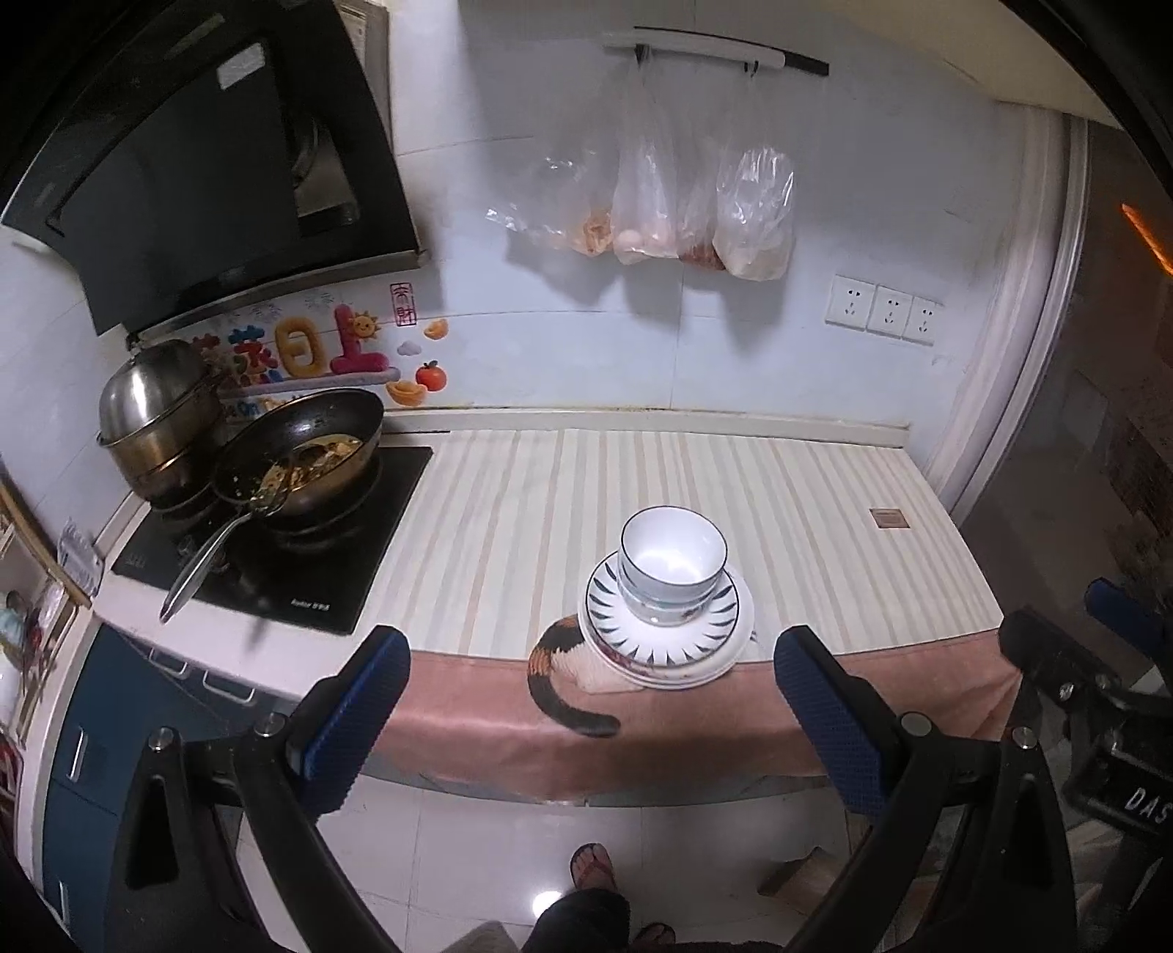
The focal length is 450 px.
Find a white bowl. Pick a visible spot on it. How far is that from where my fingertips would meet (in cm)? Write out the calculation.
Where the fingertips would meet: pixel (588, 616), depth ≈ 13.1 cm
White bowl: pixel (674, 554), depth ≈ 49.0 cm
Ahead = object depth - fingertip depth = 49.0 - 13.1 = 35.9 cm
Right of the fingertips ≈ 9.4 cm
Down from the fingertips ≈ 2.7 cm
Straight-line distance = √(ahead² + right² + down²) = √(35.9² + 9.4² + 2.7²) = 37.2 cm
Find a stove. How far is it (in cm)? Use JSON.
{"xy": [307, 570], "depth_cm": 56.1}
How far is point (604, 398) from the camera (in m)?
0.794
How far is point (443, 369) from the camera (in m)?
0.758
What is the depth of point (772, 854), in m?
0.817
